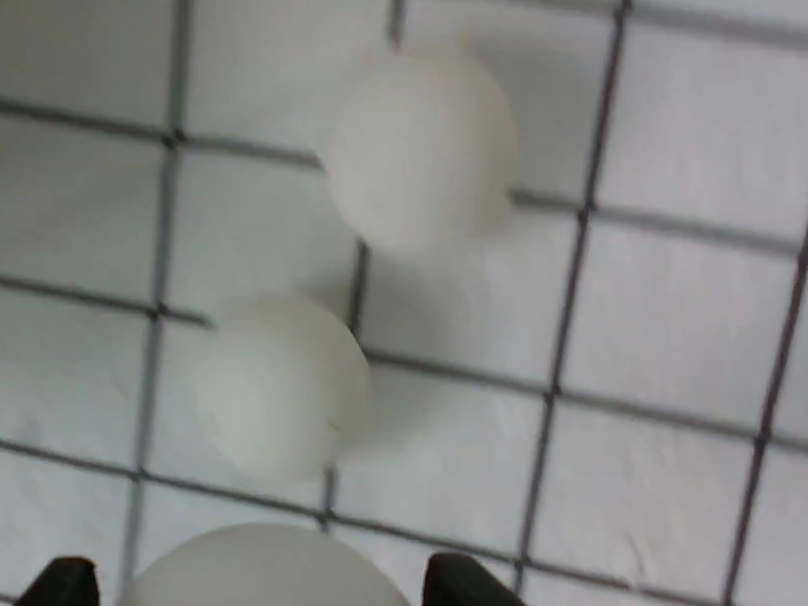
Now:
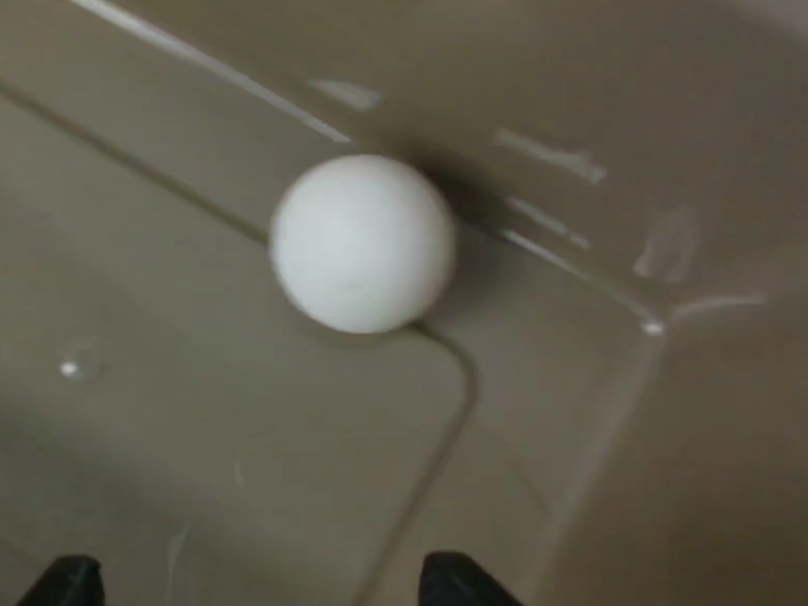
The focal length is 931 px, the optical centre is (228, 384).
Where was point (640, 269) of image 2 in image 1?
out of view
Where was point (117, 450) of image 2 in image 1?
out of view
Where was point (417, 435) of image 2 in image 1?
out of view
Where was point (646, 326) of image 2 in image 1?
out of view
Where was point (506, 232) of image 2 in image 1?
out of view
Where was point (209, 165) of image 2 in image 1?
out of view
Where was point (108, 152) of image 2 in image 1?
out of view
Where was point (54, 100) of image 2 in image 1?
out of view
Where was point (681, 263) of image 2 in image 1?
out of view
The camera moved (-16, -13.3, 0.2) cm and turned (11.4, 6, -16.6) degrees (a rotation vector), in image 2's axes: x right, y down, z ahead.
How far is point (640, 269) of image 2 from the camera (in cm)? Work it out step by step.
Match in image 1: out of view, so can't triangulate
Depth by eye ≈ 22.2 cm
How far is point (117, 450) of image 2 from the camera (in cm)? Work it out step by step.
Match in image 1: out of view, so can't triangulate
Depth by eye ≈ 22.7 cm
